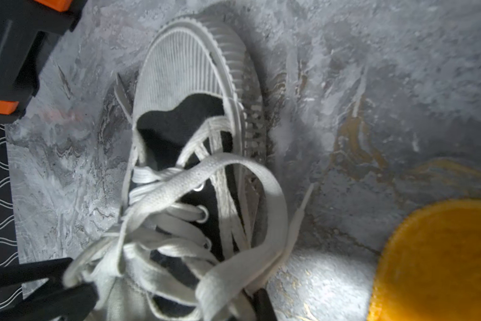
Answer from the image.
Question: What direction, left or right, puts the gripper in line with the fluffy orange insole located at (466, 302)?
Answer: right

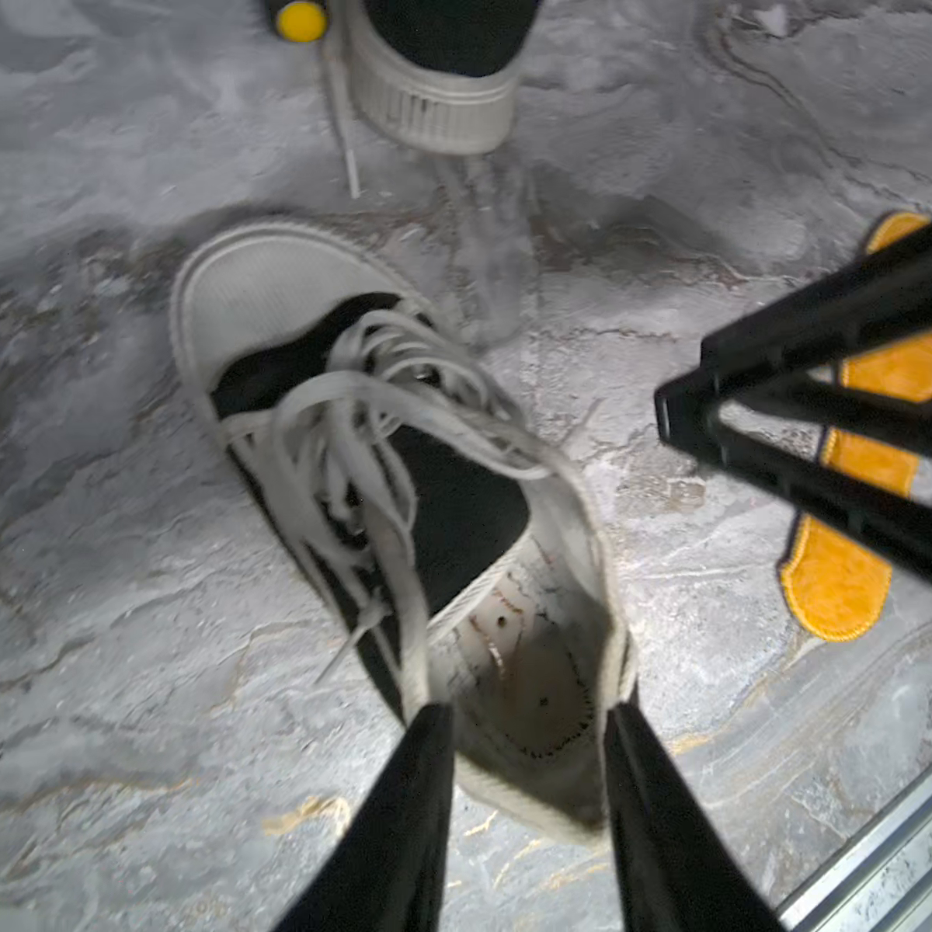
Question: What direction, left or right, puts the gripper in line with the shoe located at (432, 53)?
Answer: left

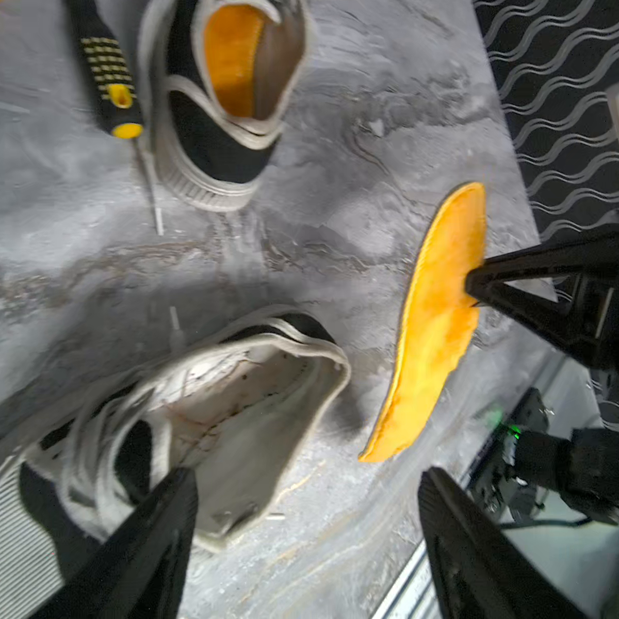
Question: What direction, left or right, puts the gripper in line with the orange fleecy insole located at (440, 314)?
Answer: right

